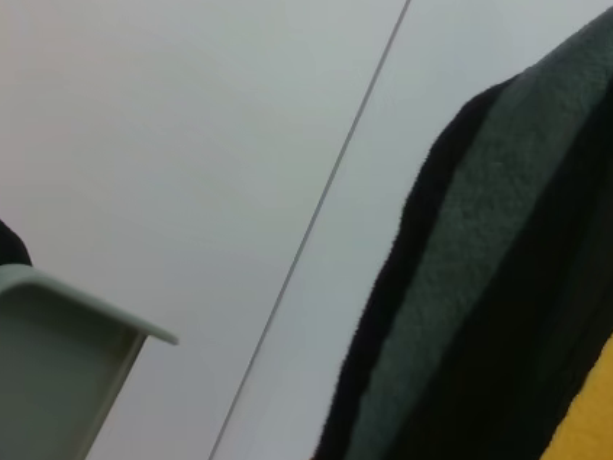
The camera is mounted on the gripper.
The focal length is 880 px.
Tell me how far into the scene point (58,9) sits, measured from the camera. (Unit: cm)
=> 48.3
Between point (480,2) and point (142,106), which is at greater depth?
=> point (480,2)
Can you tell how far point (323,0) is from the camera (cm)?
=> 61.7
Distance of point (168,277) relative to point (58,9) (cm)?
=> 18.1
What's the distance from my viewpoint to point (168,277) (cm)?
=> 56.4
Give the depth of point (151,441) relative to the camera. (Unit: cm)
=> 57.3
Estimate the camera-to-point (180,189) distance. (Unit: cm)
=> 55.9
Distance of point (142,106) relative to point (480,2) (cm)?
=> 33.8
